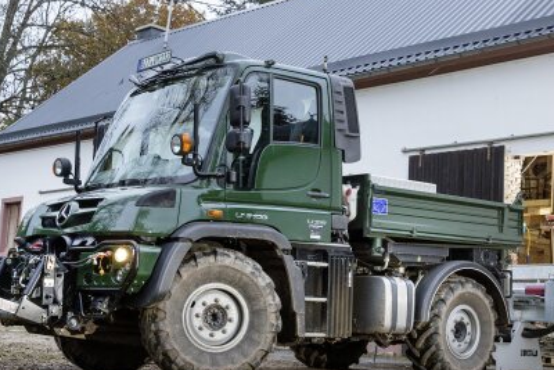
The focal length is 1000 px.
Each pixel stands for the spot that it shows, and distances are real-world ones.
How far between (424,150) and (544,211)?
7.38ft

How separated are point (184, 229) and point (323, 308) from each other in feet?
5.82

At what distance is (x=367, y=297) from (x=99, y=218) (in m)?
2.86

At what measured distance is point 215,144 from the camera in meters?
8.84

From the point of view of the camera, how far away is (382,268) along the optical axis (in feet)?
32.9

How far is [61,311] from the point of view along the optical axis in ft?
27.5

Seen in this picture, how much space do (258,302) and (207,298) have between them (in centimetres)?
44

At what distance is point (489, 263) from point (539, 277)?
7.29ft

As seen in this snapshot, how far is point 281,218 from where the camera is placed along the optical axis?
9037 mm

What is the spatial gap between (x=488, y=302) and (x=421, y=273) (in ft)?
2.55

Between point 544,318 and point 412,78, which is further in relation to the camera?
point 412,78

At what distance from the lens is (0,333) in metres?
18.1

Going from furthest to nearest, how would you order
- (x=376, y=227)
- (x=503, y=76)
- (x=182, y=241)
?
(x=503, y=76) > (x=376, y=227) > (x=182, y=241)

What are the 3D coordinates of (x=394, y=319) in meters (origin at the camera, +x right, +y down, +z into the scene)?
(1.14, 1.31, 9.69)

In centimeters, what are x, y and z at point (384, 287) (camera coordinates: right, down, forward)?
(105, 100, 972)

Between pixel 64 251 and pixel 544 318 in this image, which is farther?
pixel 544 318

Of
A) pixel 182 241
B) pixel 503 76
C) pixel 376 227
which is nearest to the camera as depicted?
pixel 182 241

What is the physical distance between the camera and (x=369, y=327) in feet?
31.7

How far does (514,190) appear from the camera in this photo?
47.6 feet

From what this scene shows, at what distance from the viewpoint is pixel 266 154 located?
29.5 ft

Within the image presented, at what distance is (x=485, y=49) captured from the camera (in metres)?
14.7

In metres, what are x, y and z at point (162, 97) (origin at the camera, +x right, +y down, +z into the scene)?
(-1.07, -0.82, 9.60)

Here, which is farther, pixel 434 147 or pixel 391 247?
pixel 434 147
